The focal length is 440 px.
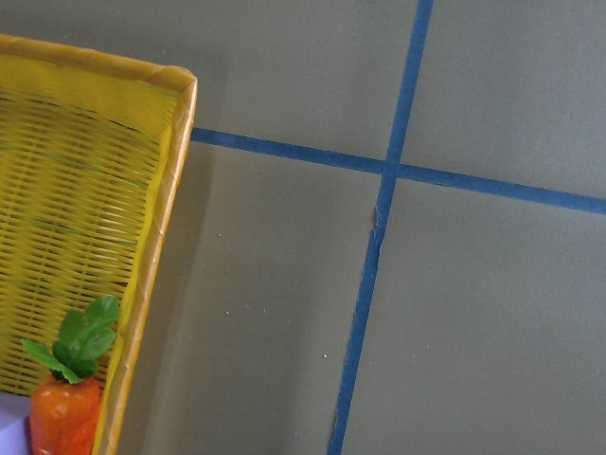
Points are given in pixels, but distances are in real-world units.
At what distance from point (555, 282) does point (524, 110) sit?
12.2 centimetres

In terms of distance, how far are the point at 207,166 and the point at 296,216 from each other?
7.6 cm

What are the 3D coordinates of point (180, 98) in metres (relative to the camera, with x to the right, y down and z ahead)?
(-0.074, -0.076, 0.262)

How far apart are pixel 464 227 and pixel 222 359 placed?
20.0 centimetres

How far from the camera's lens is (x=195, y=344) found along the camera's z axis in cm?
32.6

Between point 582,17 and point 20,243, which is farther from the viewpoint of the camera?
point 20,243

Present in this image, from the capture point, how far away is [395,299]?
0.32 metres

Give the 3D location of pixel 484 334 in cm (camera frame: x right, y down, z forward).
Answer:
(12.7, 7.6, 31.0)

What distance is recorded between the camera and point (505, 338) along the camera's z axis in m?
0.31

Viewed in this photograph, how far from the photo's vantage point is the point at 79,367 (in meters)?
0.30

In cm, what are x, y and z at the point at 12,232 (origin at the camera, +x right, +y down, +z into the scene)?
(-21.7, 0.5, 32.5)

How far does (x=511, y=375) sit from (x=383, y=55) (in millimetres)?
245

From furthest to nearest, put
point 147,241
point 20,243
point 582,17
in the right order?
point 20,243 > point 582,17 > point 147,241

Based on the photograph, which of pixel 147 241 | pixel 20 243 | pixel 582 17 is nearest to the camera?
pixel 147 241

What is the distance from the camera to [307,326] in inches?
12.58

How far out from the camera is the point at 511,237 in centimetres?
30.7

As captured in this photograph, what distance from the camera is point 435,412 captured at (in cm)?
31.3

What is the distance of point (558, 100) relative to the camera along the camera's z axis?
0.30 meters

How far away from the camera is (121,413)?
26.5 centimetres

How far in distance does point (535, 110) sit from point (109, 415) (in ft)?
1.12

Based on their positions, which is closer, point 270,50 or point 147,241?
point 147,241

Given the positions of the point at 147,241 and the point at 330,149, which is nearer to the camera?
the point at 147,241

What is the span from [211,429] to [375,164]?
23.0 cm
